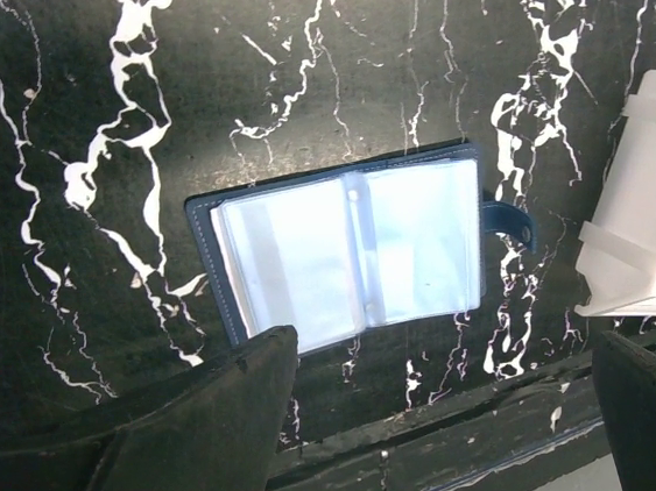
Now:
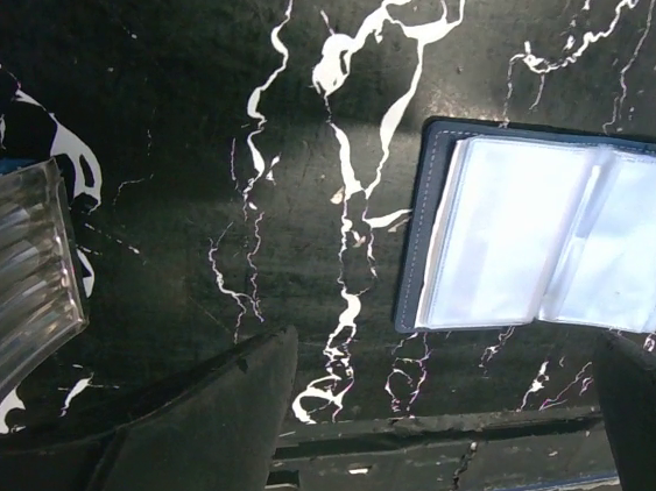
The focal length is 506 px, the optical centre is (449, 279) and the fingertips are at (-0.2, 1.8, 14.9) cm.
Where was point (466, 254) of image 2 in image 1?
[269, 293]
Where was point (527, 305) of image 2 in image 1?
[351, 318]
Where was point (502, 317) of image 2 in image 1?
[333, 334]
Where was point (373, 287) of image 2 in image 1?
[207, 344]
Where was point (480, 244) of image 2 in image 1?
[279, 282]
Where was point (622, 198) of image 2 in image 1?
[386, 208]
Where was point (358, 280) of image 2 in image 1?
[190, 342]
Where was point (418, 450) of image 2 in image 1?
[333, 472]
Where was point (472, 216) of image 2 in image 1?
[257, 263]
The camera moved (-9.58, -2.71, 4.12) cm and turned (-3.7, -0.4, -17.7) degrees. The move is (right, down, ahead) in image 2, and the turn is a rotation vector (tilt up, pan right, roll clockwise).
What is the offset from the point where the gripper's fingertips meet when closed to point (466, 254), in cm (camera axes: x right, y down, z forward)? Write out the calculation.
Same point in image 1: (269, 293)
Lens distortion: small
Corrected for the turn = (269, 293) rotated by (3.7, 0.4, 17.7) degrees = (282, 206)
Shift in x = 282 − 466 = -184 px
Pixels from centre = 282 − 449 = -167 px
Depth = (focal length × move right − pixels from centre × move ahead) ÷ shift = (506 × (-9.58) − (-167) × 4.12) ÷ (-184) = (-4847.48 − (-688.04)) ÷ (-184) = -4159.44 ÷ (-184) = 22.6 cm
Right of the camera = (x − centre x) × depth ÷ focal length = (466 − 449) × 22.6 ÷ 506 = 0.8 cm
Down from the camera = (y − centre y) × depth ÷ focal length = (254 − 279) × 22.6 ÷ 506 = -1.1 cm
From the fingertips = (right, down, depth) − fingertips = (0.8, -1.1, 22.6) − (-0.2, 1.8, 14.9) = (1.0, -2.9, 7.7) cm
Between the fingers? no
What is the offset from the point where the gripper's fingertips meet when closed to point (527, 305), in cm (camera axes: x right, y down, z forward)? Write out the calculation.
Same point in image 1: (351, 318)
Lens distortion: small
Corrected for the turn = (351, 318) rotated by (3.7, 0.4, 17.7) degrees = (353, 255)
Shift in x = 353 − 527 = -174 px
Pixels from centre = 353 − 449 = -96 px
Depth = (focal length × move right − pixels from centre × move ahead) ÷ shift = (506 × (-9.58) − (-96) × 4.12) ÷ (-174) = (-4847.48 − (-395.52)) ÷ (-174) = -4451.96 ÷ (-174) = 25.6 cm
Right of the camera = (x − centre x) × depth ÷ focal length = (527 − 449) × 25.6 ÷ 506 = 3.9 cm
Down from the camera = (y − centre y) × depth ÷ focal length = (305 − 279) × 25.6 ÷ 506 = 1.3 cm
From the fingertips = (right, down, depth) − fingertips = (3.9, 1.3, 25.6) − (-0.2, 1.8, 14.9) = (4.1, -0.5, 10.7) cm
Between the fingers? no
